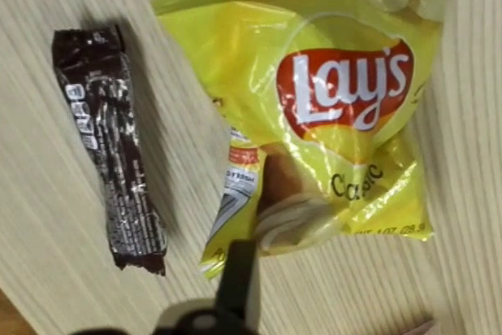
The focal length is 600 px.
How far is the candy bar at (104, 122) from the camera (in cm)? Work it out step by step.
Actual span ≈ 13.0 cm
Edges: (86, 26), (131, 266)
Span in the image = √((131 − 86)² + (266 − 26)²) = 244 px
Distance = focal length × actual span / span in the image = 600 × 13.0 / 244 = 32.0 cm
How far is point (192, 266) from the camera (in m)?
0.369
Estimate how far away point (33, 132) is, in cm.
32.0
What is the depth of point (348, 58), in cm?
23.5
